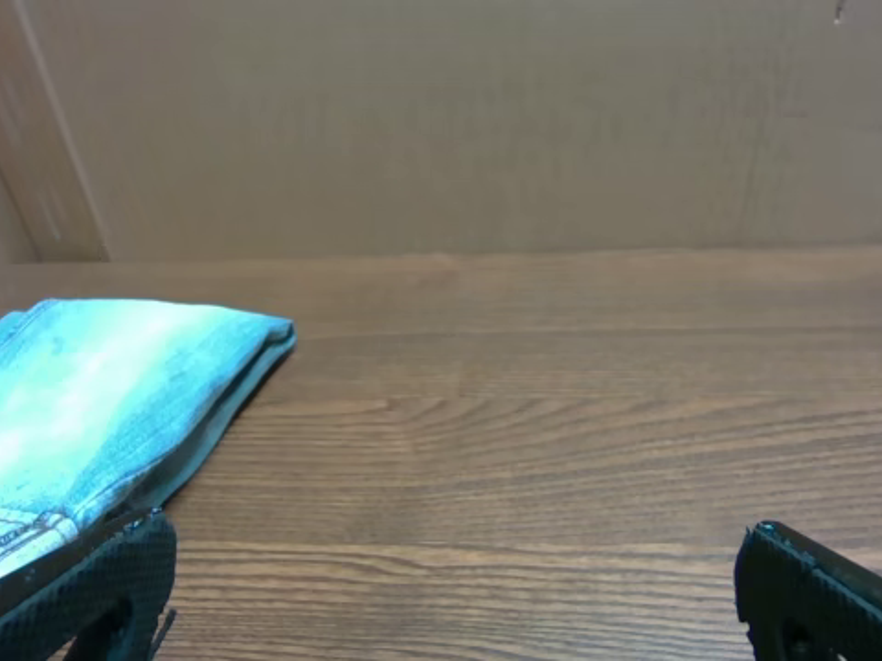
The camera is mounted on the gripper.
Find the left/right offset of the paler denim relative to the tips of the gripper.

left 223 mm

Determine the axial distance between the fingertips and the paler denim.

205 mm

